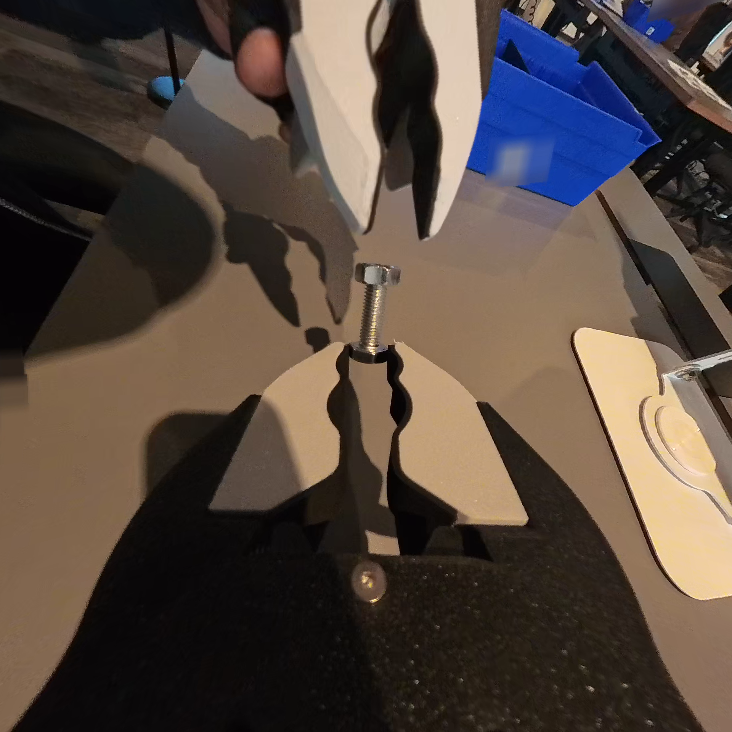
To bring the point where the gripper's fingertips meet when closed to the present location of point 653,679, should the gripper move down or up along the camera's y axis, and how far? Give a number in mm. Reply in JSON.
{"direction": "down", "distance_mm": 53}

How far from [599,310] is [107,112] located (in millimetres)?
1888

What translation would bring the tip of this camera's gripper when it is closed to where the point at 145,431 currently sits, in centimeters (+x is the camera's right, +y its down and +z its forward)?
(-11.2, 4.1, 1.1)

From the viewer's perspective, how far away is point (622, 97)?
16.06 inches

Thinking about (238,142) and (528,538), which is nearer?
(528,538)

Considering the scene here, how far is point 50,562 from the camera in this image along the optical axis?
0.124m

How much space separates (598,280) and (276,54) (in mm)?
418

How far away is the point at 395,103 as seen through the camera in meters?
0.133

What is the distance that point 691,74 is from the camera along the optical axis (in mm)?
1831

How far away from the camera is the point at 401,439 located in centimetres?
8.1

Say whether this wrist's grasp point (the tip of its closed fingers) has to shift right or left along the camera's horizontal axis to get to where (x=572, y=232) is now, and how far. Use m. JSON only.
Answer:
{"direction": "right", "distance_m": 0.276}

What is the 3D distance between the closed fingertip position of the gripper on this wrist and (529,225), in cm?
35.4

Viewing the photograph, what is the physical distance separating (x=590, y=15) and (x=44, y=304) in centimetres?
394.7

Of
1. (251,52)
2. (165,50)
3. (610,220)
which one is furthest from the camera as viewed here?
(165,50)

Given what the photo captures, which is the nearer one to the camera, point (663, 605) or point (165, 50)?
point (663, 605)

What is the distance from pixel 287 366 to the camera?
196 mm

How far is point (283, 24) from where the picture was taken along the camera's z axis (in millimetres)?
93

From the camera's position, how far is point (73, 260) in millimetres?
198

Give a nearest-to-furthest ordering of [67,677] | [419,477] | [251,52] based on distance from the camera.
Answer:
[67,677] → [419,477] → [251,52]

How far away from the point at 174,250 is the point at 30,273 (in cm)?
7.5

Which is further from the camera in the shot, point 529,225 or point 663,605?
point 529,225

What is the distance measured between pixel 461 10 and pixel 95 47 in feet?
7.576

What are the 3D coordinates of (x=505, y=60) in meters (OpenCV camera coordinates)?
(0.200, -0.437, 0.439)

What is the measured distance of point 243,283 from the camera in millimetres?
213

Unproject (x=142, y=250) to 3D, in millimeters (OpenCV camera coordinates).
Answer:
(-145, -75, 199)

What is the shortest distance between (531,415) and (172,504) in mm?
249

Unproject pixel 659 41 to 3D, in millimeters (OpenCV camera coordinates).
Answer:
(2065, -2282, 2159)
